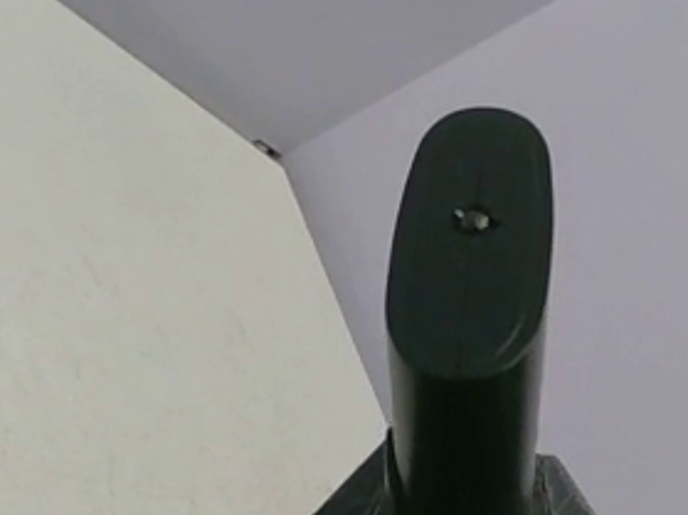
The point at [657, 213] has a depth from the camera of 91 cm.
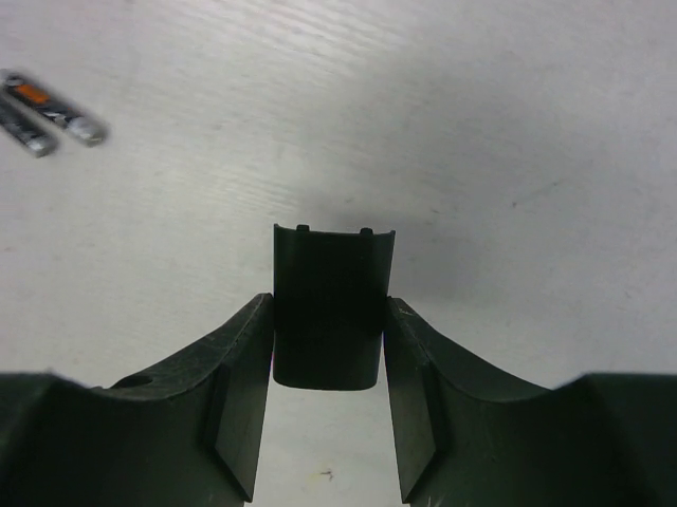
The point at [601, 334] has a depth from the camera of 20 cm.
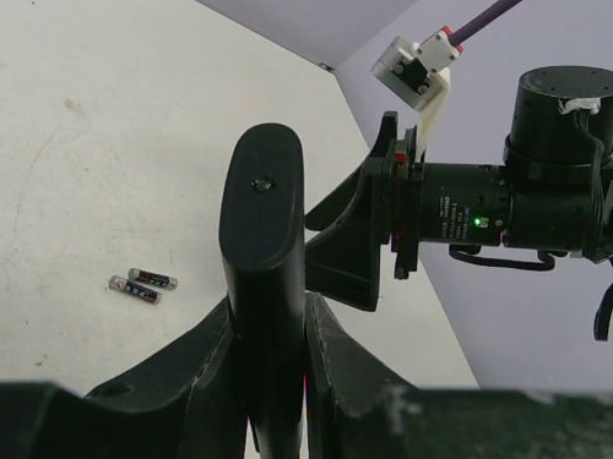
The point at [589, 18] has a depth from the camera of 78 cm.
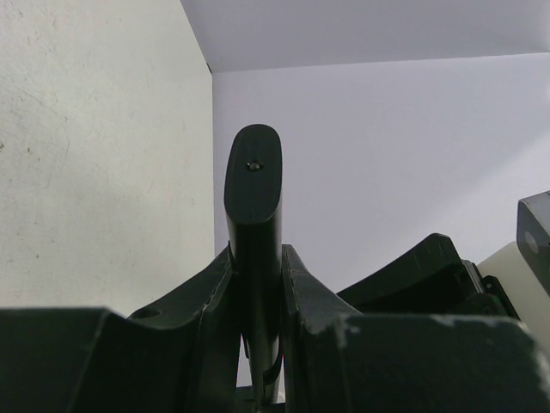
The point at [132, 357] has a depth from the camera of 3 cm.
